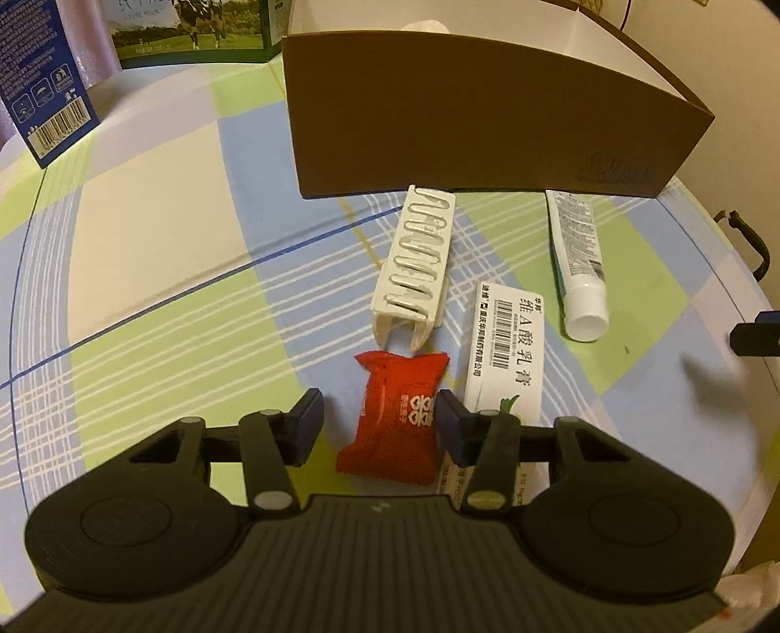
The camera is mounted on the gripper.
[request] Suppose someone exchanges the positions of the packet near (394, 418) and the white tube; where would the packet near (394, 418) sit relative to the white tube in the photo, left or right?
[reply] right
[request] Consider two statements: the white tube is to the right of the cream hair clip, and the white tube is to the left of the cream hair clip. Which statement holds, the second claim or the first claim?
[reply] the first claim
